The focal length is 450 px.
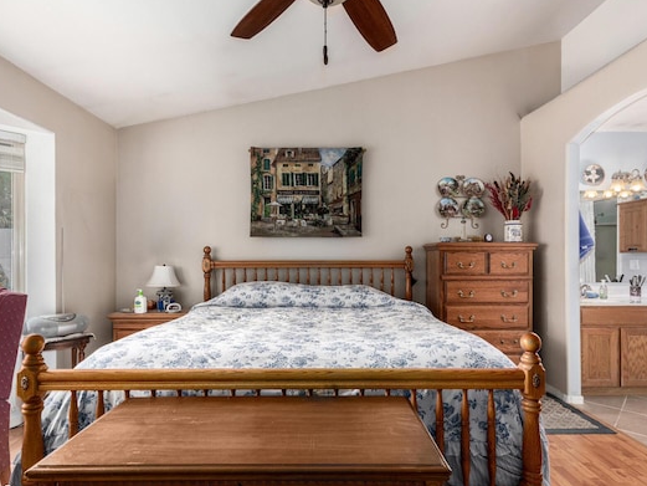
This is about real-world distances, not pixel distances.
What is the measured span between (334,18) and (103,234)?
271 cm

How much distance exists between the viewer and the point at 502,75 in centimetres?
438

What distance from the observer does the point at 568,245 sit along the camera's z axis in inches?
145

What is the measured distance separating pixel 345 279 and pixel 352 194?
81cm

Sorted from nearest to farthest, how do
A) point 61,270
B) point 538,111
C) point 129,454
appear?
point 129,454 → point 61,270 → point 538,111

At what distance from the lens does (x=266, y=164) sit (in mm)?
4247

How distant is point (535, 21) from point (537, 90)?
2.41 feet

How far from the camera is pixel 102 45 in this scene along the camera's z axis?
9.30ft

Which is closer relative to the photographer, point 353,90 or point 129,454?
point 129,454

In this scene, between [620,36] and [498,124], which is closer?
[620,36]

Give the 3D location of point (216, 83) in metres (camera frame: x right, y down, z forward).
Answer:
(-0.89, -1.32, 3.73)

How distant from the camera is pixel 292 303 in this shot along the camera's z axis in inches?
146

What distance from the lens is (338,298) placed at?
3.71m

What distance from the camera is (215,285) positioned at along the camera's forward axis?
13.9ft

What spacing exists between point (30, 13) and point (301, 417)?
2.54 meters

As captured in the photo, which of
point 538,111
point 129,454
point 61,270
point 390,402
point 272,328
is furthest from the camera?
point 538,111

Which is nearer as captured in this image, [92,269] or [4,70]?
[4,70]

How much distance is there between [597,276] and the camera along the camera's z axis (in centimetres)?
446

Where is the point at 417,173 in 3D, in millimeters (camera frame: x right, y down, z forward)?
(914, -672, 4326)

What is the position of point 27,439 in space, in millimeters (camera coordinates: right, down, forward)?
(-1020, 678, 1523)

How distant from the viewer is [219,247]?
4.27 meters

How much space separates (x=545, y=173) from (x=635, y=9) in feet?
4.43

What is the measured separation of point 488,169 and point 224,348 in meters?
3.33
